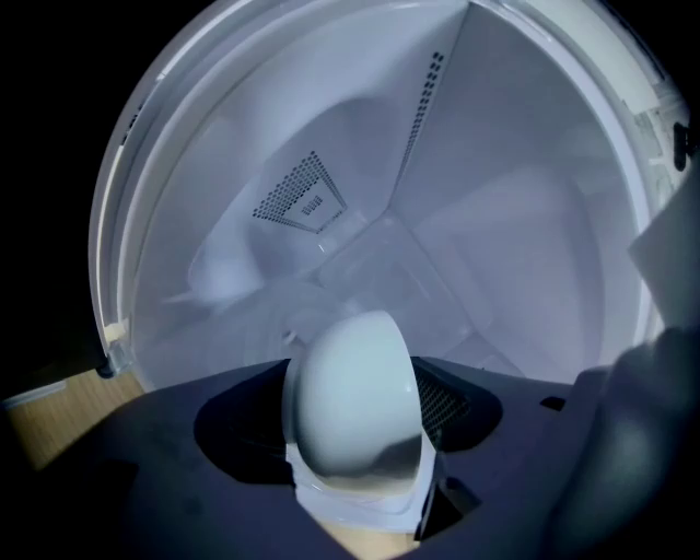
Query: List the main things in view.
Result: A pale bowl, a dark gripper, the white interior of a microwave and a bit of wooden surface are in view.
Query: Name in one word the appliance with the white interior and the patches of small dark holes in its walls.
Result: Microwave
Query: In this picture, how far from the camera is the bowl at (350, 400), in centimeters? Leave out the unit.
Result: 5.7
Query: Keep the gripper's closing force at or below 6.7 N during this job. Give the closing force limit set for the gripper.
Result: 6.7 N
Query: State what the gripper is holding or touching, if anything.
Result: The gripper is holding a smooth, pale bowl.
